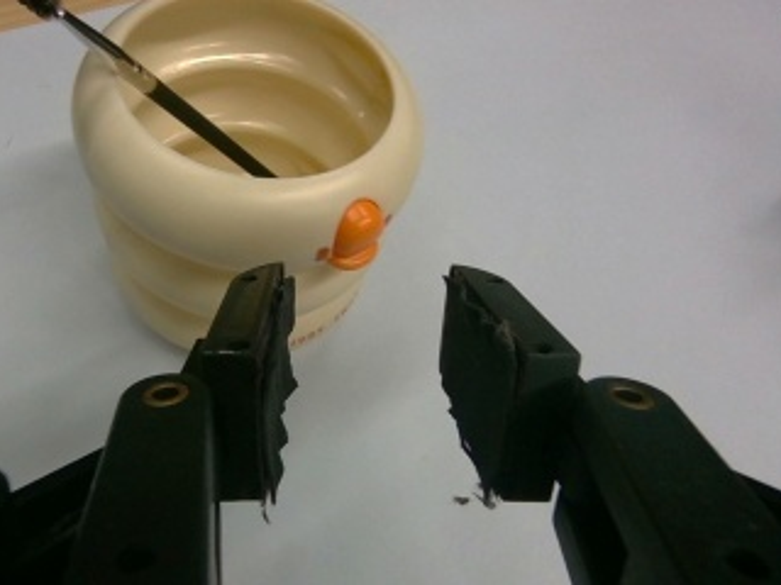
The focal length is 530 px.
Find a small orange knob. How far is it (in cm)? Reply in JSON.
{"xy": [362, 225], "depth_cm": 13.9}
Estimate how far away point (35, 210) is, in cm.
22.6
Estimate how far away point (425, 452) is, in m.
0.209
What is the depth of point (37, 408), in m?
0.190
